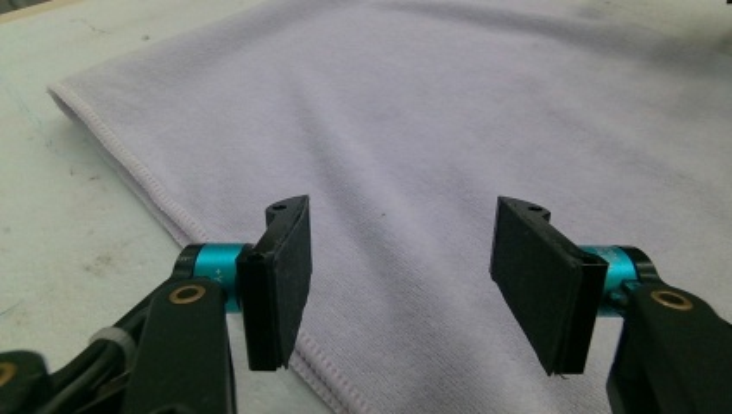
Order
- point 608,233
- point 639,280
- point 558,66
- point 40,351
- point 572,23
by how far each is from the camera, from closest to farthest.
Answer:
point 639,280 < point 40,351 < point 608,233 < point 558,66 < point 572,23

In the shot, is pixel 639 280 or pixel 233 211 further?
pixel 233 211

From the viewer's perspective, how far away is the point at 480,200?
18.7cm

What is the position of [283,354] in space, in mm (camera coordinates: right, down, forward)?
(-17, 30, 76)

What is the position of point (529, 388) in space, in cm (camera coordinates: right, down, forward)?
(5.9, 6.5, 13.4)

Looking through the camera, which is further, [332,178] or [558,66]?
[558,66]

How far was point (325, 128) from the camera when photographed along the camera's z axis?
0.218 meters

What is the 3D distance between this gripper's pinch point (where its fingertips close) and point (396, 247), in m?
0.057

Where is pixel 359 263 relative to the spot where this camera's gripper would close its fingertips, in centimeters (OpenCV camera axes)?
(-1.2, 1.7, 5.1)

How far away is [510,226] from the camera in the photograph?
0.313 feet

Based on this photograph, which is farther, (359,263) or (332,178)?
(332,178)

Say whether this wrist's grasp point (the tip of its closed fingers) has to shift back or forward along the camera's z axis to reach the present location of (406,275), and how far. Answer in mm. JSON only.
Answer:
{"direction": "forward", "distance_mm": 47}

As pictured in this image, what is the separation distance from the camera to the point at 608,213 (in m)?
0.185

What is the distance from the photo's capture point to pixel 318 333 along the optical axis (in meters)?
0.144

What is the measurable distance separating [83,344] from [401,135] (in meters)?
0.174

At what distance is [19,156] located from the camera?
0.652 feet

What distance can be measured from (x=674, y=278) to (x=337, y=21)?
273mm

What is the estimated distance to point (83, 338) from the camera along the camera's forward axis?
14.0 centimetres

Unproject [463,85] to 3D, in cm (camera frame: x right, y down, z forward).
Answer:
(6.5, -8.1, 24.9)

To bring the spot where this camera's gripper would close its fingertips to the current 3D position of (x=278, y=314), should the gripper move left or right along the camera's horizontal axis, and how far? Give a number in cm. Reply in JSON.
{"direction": "left", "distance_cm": 2.7}

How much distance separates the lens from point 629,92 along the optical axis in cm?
25.2

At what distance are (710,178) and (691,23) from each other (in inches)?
8.16

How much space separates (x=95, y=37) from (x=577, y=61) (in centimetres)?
35.8

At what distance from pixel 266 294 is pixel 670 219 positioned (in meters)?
0.204

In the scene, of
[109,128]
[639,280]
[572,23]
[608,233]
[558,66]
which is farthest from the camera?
[572,23]

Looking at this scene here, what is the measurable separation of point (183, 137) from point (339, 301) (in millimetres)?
133

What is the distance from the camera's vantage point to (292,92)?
0.238 meters
